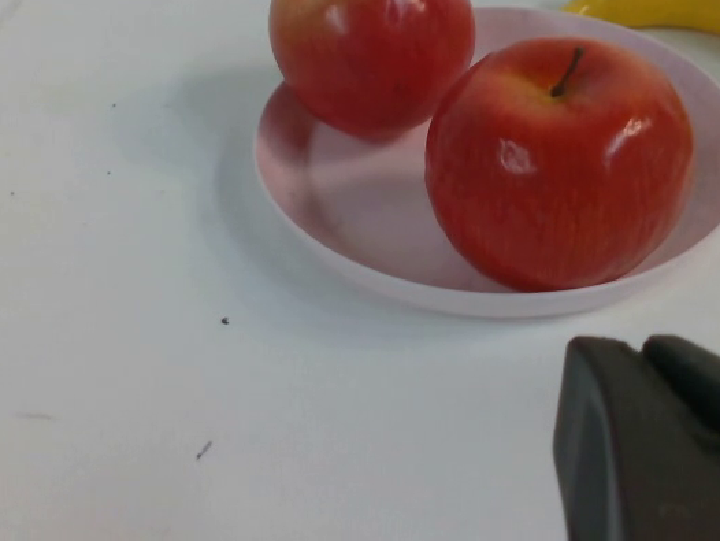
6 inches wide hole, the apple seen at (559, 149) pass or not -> yes
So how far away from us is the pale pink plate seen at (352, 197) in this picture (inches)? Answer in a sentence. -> I'd say 12.8 inches.
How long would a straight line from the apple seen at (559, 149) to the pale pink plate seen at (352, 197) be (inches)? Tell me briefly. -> About 4.1 inches, straight-line.
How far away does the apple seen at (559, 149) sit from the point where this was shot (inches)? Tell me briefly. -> Close to 9.3 inches.
